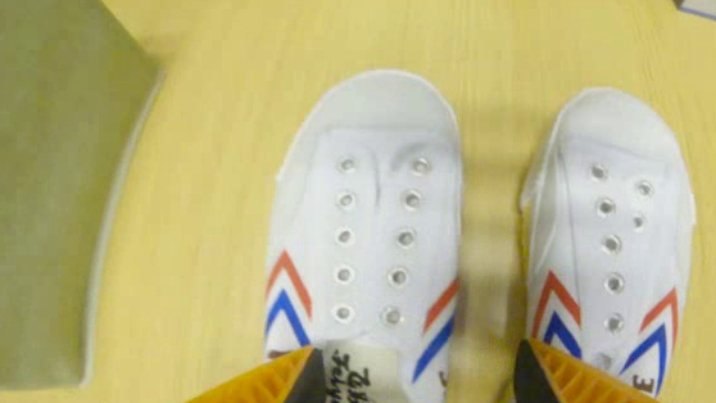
<question>Tell me the distance from the camera to the spot at pixel column 444, row 200. Give it in mm.</question>
<answer>Somewhere near 166 millimeters.</answer>
<question>Which is farther away in this picture, the spot at pixel column 545, row 5 or the spot at pixel column 462, row 280?</question>
<answer>The spot at pixel column 545, row 5 is the farther one.</answer>
<question>Find the depth of the spot at pixel column 644, row 135. Give it in mm.</question>
<answer>Roughly 159 millimeters.</answer>
<question>Based on this photo, what's the distance between the spot at pixel column 644, row 135 and the spot at pixel column 444, row 200? Give it in mm.</question>
<answer>They're about 105 millimeters apart.</answer>
<question>Tell me how far into the scene the spot at pixel column 141, row 334 sits, measured from the camera. Give it in mm.</question>
<answer>Somewhere near 207 millimeters.</answer>
<question>What is the distance between the camera and the spot at pixel column 96, row 19? Give it in mm.</question>
<answer>I'd estimate 183 millimeters.</answer>
<question>How far is the spot at pixel column 462, row 280 to the spot at pixel column 96, row 19? Give it in mm.</question>
<answer>Just about 265 millimeters.</answer>
